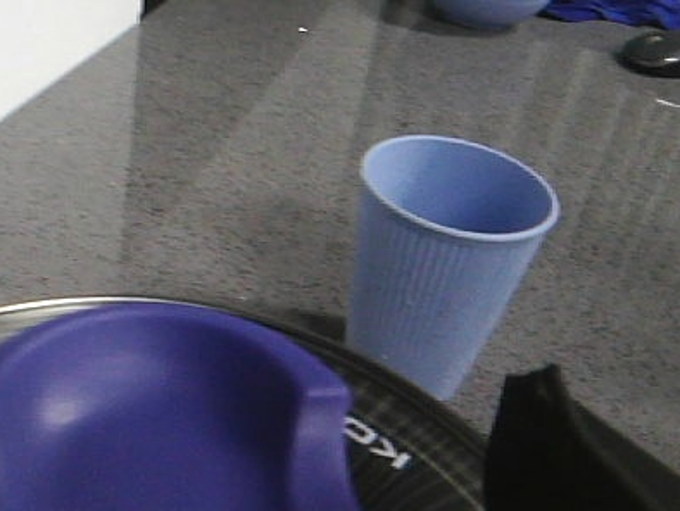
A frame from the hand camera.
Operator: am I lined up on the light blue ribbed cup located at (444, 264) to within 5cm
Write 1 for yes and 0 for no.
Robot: 0
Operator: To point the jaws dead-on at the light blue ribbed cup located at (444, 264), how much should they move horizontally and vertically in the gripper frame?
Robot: right 9.6cm / down 8.0cm
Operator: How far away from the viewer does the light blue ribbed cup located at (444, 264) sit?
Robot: 34.8cm
